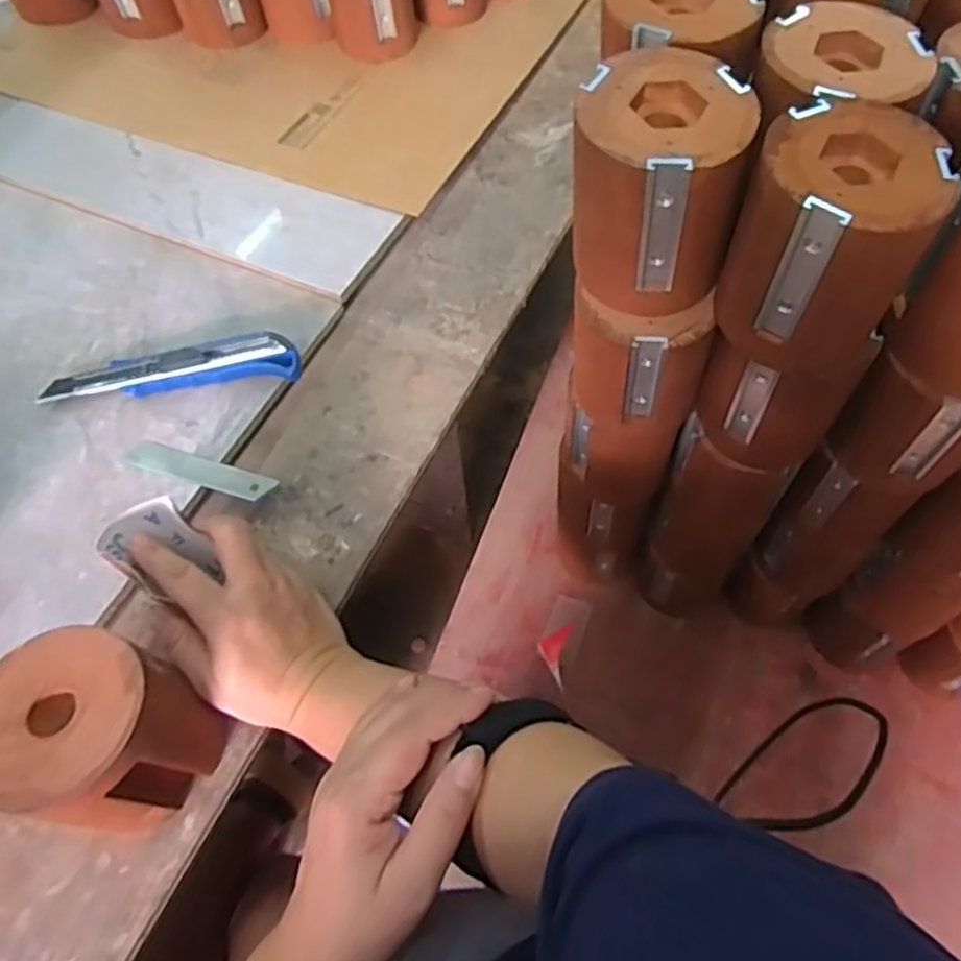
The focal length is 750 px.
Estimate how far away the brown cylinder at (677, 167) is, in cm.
36.1
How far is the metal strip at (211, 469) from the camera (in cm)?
49.2
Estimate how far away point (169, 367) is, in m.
0.513
